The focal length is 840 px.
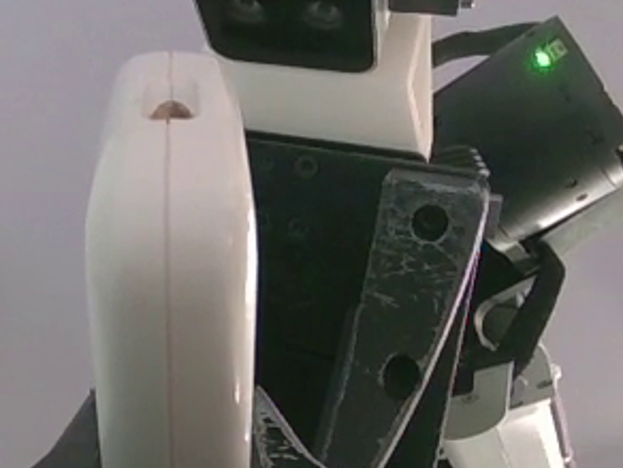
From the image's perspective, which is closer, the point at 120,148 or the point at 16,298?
the point at 120,148

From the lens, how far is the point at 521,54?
266mm

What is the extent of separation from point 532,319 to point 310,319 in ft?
0.40

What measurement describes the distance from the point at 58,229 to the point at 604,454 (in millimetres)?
617

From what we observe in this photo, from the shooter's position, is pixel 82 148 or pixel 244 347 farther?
pixel 82 148

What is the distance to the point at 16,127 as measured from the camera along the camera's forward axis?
699 mm

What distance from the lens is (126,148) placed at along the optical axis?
0.280 feet

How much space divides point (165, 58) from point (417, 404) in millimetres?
122

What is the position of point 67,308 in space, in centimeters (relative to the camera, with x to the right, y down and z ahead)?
(-22.8, 7.0, 75.5)

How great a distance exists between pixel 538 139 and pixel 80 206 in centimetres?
54.5

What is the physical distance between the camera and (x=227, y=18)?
0.650 ft

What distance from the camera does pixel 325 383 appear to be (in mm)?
211

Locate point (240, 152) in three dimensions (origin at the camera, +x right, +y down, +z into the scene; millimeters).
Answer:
(-8, -9, 89)

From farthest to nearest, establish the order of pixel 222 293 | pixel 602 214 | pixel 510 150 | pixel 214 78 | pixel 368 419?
pixel 602 214 → pixel 510 150 → pixel 368 419 → pixel 214 78 → pixel 222 293

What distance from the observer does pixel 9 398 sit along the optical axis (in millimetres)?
768

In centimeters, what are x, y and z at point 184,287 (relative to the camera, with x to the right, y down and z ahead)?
(-1.2, 0.5, 8.0)

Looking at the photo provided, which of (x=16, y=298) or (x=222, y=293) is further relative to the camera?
(x=16, y=298)

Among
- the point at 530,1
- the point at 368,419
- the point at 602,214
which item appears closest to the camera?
the point at 368,419

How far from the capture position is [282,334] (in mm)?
213

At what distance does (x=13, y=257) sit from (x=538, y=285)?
55.1cm

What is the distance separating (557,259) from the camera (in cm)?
30.0

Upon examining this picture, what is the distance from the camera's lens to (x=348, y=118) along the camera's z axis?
0.21 m
